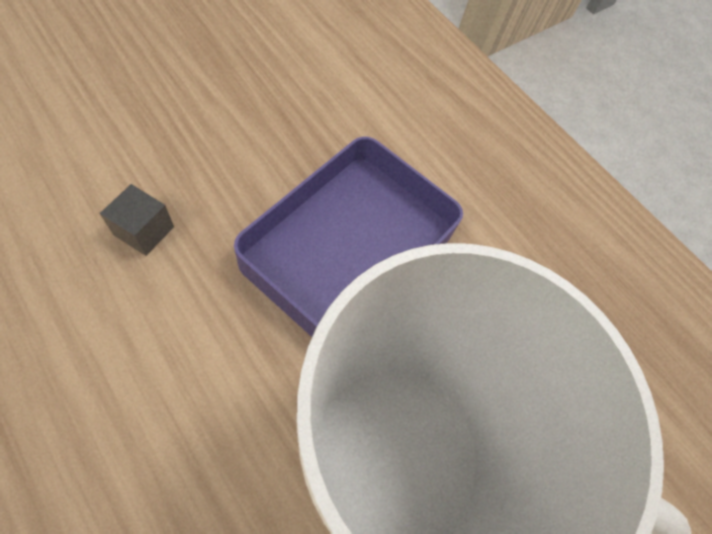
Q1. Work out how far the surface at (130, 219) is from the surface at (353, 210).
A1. 4.8in

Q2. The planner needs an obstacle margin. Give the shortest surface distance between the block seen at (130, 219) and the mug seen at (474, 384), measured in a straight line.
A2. 4.8in

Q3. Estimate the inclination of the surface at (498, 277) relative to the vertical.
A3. 1°

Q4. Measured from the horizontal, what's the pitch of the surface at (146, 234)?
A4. 90°

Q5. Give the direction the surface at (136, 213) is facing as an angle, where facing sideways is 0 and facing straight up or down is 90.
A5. 90°

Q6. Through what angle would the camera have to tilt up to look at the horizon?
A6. 63°

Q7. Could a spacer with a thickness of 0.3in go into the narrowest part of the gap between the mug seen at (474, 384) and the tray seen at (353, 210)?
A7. Yes

